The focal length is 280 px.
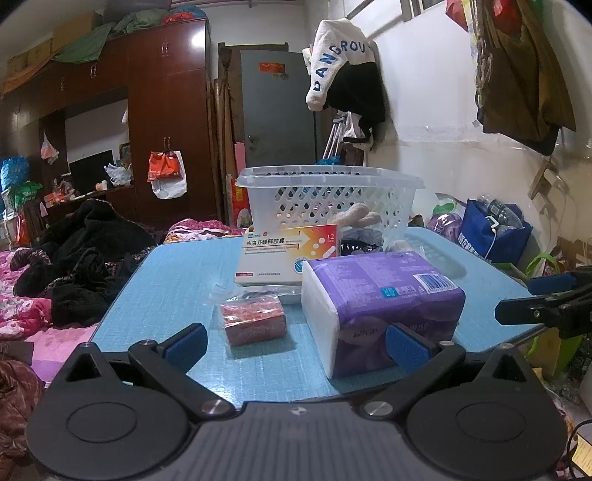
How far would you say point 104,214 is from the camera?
1.18 metres

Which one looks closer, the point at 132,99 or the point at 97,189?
the point at 132,99

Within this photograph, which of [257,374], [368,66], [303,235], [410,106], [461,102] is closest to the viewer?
[257,374]

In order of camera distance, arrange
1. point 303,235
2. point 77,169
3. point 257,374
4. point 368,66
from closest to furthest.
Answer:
point 257,374, point 303,235, point 368,66, point 77,169

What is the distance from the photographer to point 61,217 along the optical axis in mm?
2063

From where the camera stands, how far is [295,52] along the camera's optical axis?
242.0 cm

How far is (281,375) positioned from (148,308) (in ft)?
0.64

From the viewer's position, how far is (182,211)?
238.6 centimetres

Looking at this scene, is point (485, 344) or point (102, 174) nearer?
point (485, 344)

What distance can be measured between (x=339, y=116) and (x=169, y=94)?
4.989 feet

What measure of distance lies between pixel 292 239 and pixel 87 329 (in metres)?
0.83

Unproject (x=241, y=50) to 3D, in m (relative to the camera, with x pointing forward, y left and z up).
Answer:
(2.263, 0.589, 2.281)

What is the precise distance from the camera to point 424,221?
1225 mm

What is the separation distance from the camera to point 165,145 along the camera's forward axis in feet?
7.00

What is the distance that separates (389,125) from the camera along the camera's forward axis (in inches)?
53.65

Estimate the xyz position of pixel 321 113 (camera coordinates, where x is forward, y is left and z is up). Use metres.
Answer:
(2.617, -0.263, 1.594)

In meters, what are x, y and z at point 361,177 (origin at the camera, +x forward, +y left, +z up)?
(0.361, -0.090, 0.118)

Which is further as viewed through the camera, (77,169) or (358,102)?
(77,169)

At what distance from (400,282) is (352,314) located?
2.16 inches

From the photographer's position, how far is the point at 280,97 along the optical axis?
2.46 metres

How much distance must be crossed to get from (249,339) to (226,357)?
2.9 centimetres

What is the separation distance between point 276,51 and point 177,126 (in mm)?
1295

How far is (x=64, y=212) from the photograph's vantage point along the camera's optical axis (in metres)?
2.06
